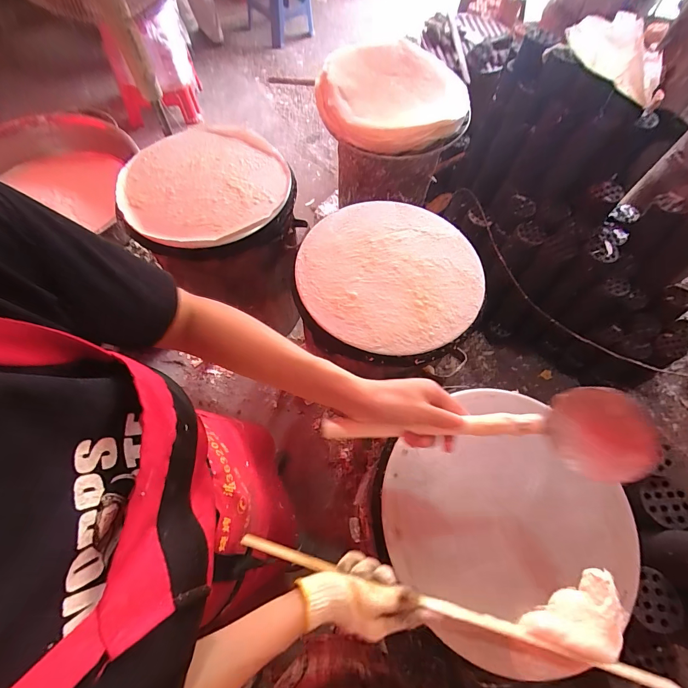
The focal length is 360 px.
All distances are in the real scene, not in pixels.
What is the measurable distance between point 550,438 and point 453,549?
22.5cm

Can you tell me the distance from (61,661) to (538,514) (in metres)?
0.558

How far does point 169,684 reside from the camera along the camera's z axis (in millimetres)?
297

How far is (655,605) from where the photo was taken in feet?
2.177

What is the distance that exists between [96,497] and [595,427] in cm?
45.4

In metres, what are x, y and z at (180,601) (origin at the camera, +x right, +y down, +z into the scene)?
(-0.126, 0.198, 0.275)

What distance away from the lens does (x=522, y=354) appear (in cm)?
164.6

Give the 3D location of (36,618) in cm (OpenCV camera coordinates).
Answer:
(-16.0, 14.3, 18.6)

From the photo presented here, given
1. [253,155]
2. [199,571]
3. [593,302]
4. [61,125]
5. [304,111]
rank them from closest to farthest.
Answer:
[199,571]
[253,155]
[61,125]
[593,302]
[304,111]

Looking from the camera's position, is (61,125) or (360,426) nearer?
(360,426)

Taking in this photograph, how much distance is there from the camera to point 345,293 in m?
0.699

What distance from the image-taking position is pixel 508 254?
1.327 metres

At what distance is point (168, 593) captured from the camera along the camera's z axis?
26.8 cm

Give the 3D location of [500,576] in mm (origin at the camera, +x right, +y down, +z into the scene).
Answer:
(216, 321, 492)

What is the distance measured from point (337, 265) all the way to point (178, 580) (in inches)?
22.91

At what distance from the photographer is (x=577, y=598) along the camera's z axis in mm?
486

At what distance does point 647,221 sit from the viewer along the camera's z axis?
124.2 centimetres

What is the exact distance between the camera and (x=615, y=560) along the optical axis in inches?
20.18

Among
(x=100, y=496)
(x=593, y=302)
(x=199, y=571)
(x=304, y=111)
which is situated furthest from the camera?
(x=304, y=111)

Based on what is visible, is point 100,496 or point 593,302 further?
point 593,302

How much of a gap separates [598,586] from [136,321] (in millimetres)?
663

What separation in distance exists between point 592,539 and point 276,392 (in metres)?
1.209

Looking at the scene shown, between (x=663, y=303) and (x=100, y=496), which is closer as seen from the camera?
(x=100, y=496)
